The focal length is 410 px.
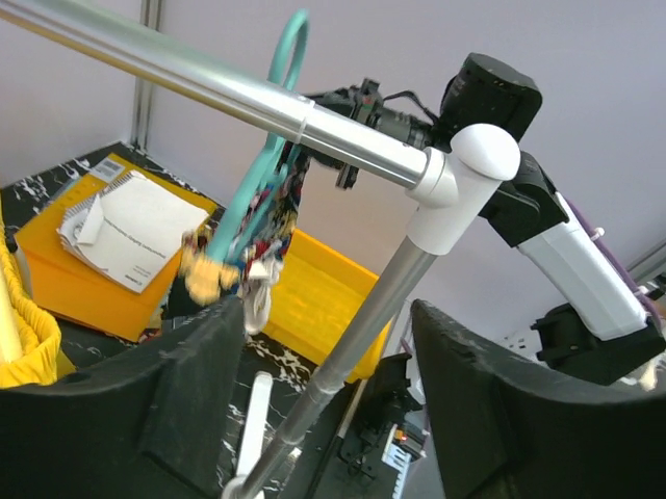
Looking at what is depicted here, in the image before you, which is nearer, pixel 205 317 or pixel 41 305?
pixel 205 317

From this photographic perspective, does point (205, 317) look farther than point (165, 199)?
No

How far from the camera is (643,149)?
0.622 metres

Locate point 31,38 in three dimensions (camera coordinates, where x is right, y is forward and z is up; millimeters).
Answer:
(-475, 630, 337)

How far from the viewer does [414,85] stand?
2.285 feet

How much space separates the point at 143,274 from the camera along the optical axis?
27.94 inches

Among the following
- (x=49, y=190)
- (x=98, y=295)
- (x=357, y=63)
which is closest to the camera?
(x=98, y=295)

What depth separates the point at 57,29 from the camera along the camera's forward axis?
158 millimetres

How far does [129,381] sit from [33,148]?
88.1 centimetres

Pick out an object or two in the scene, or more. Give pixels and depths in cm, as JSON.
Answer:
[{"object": "booklet", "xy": [129, 229], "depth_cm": 75.5}]

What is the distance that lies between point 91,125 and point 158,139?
0.157m

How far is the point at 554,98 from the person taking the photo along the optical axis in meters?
0.630

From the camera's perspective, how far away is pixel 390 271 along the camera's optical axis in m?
0.225

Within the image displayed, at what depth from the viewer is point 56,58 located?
68.6cm

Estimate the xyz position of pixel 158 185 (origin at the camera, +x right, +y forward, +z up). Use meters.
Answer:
(-0.375, 0.862, 0.145)

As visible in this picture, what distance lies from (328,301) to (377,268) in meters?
0.151

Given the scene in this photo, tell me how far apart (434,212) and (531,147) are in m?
0.585

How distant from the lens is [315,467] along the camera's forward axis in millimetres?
620
